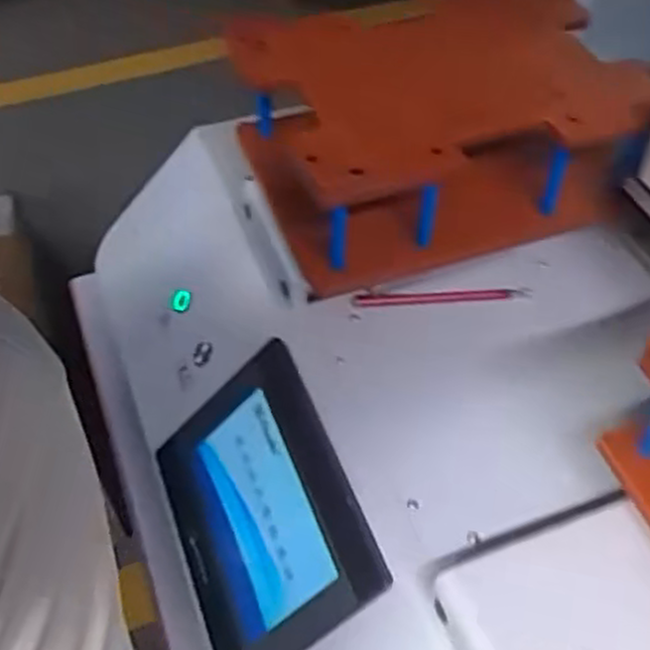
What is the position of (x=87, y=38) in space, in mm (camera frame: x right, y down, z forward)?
(-709, -858, 2410)

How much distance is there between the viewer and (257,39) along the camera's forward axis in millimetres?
587

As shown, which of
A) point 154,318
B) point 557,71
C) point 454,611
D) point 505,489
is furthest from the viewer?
point 154,318

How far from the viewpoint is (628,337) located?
0.560 m

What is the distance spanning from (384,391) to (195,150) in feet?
0.977

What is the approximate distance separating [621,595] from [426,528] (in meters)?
0.116

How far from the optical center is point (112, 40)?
2401 mm

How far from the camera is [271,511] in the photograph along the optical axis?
1.774ft

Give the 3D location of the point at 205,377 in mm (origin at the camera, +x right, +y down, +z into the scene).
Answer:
(-93, 41, 621)

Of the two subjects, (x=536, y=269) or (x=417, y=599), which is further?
(x=536, y=269)

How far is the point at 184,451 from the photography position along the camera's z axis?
23.83 inches

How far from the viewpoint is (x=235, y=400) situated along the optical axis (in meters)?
0.586

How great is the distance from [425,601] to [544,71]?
360 mm

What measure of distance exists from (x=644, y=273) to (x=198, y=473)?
14.53 inches

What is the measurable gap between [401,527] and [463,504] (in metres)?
0.042

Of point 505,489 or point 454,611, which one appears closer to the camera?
point 454,611

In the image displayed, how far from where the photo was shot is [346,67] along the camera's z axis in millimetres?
559

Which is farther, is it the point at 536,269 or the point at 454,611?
the point at 536,269

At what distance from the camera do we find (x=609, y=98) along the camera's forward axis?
1.730 feet

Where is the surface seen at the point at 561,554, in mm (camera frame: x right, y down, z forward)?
(131, 127, 434)

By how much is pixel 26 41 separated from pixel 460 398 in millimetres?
2297

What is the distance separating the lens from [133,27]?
7.754 ft

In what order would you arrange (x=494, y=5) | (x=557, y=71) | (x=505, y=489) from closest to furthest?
(x=505, y=489) < (x=557, y=71) < (x=494, y=5)
